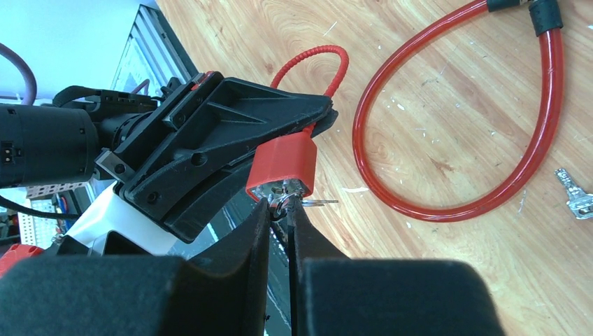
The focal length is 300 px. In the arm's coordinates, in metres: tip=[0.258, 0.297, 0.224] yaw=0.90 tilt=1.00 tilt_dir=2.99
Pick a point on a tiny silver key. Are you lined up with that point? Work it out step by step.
Tiny silver key: pixel (579, 203)
Going straight down, the gripper lands at: (409, 177)
Gap right in the image ≈ 0.131 m
Gap up in the image ≈ -0.012 m
Image right, in the arm's axes = (cos(yaw), sin(yaw)) = (cos(0.90), sin(0.90)) = (0.622, 0.783)
Image up, in the arm's axes = (-sin(yaw), cos(yaw)) = (-0.783, 0.622)
Move = gap right * image right + gap up * image up = 0.131 * (0.622, 0.783) + (-0.012) * (-0.783, 0.622) = (0.091, 0.095) m
Target = tip + move = (0.258, 0.297) + (0.091, 0.095) = (0.349, 0.392) m
Distance to move = sqrt(0.091^2 + 0.095^2) = 0.132 m
Lined up (within 0.02 m)? 0.132 >= 0.02, so no
